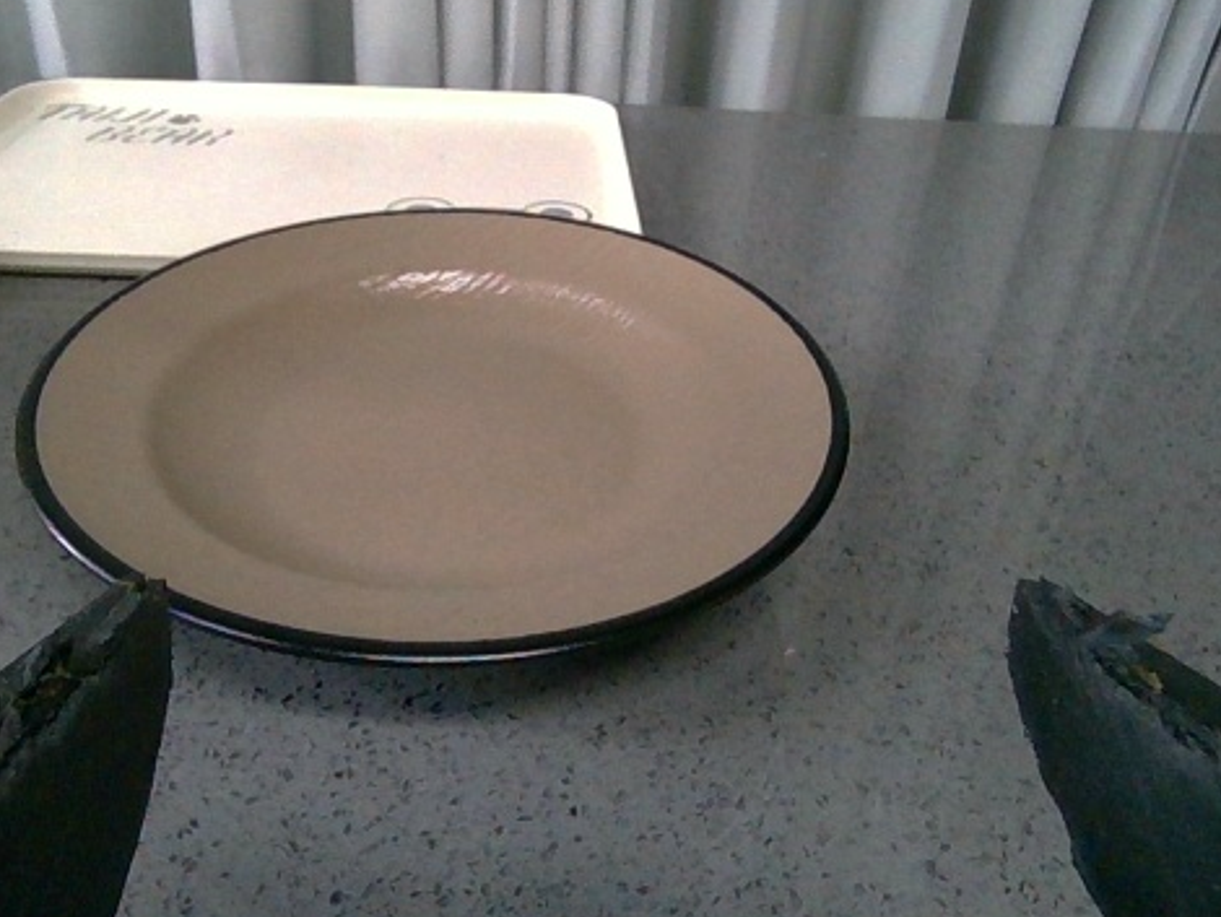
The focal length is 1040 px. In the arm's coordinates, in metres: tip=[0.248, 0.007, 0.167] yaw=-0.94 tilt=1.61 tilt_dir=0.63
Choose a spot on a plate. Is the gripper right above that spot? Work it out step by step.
Plate: pixel (383, 435)
Spot straight below the gripper: below the image
Error right in the image ≈ -0.041 m
Error up in the image ≈ 0.201 m
Image right, in the arm's axes = (cos(yaw), sin(yaw)) = (cos(-0.94), sin(-0.94)) = (0.590, -0.808)
Image up, in the arm's axes = (-sin(yaw), cos(yaw)) = (0.808, 0.590)
Move = error right × image right + error up × image up = -0.041 × (0.590, -0.808) + 0.201 × (0.808, 0.590) = (0.138, 0.152) m
New position = tip + move = (0.248, 0.007) + (0.138, 0.152) = (0.386, 0.159) m
Length of the move = √(0.138² + 0.152²) = 0.205 m
Lined up (within 0.02 m)? 0.205 ≥ 0.02, so no
